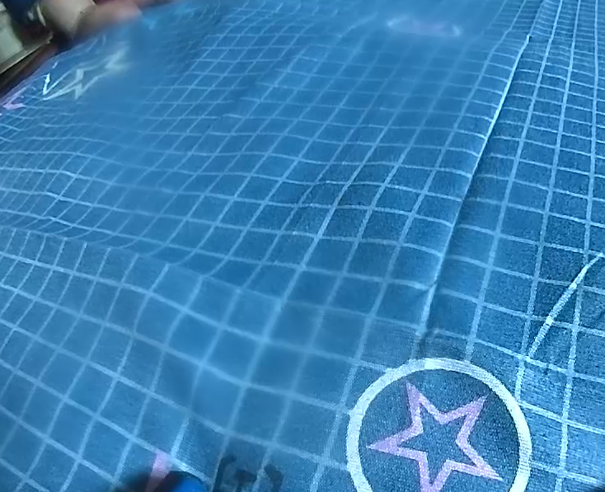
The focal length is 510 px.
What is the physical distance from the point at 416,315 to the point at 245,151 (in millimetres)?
125

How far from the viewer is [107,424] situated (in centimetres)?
13.8

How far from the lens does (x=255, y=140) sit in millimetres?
235

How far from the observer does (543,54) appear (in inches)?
10.06

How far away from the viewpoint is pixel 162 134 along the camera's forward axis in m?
0.26

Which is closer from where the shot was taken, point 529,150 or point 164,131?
point 529,150

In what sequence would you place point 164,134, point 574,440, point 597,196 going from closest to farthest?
point 574,440
point 597,196
point 164,134

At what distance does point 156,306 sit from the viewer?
6.41 inches

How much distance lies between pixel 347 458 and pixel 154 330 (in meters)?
0.07

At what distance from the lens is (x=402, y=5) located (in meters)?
0.35

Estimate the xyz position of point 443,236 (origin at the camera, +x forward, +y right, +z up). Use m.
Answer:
(0.162, 0.045, 0.004)

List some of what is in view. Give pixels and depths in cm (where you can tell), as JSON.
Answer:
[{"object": "white ring", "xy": [438, 446]}, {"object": "blue bedsheet", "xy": [280, 182], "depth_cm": 20.6}]

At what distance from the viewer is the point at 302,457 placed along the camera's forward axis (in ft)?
0.39

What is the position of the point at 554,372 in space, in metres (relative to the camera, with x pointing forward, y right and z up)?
(0.117, 0.064, -0.032)

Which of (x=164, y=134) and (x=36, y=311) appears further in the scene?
(x=164, y=134)

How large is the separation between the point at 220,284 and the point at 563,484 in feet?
0.39

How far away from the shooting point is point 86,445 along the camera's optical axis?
0.438 feet

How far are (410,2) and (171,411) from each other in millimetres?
338
